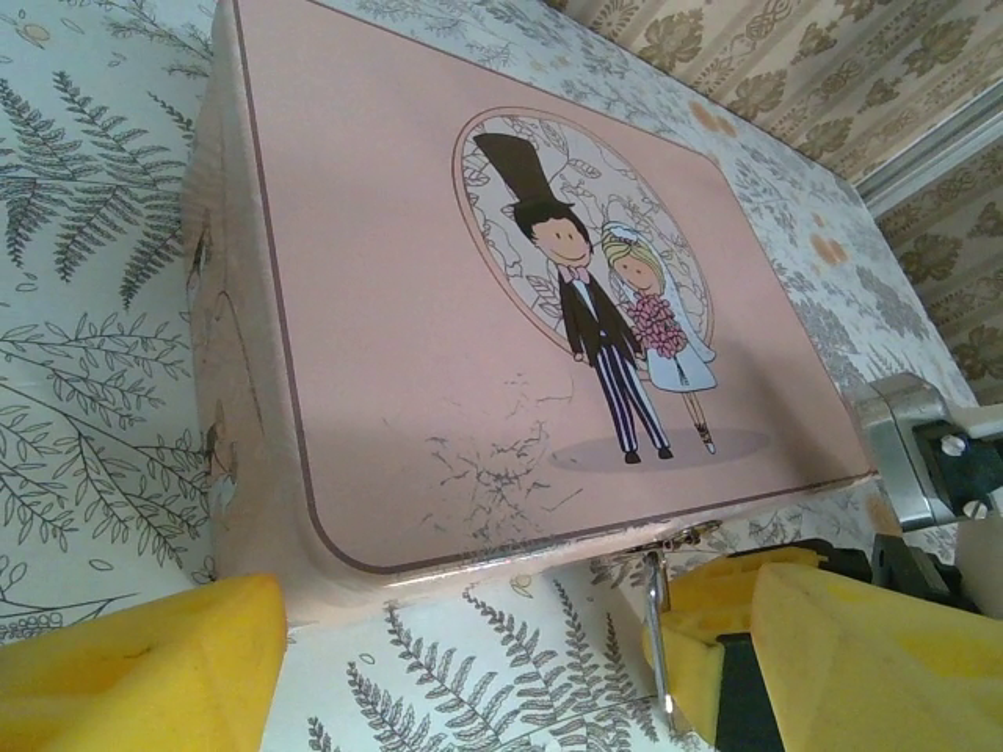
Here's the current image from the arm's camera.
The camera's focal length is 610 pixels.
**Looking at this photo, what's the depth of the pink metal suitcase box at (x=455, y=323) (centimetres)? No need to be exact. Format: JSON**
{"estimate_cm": 16}

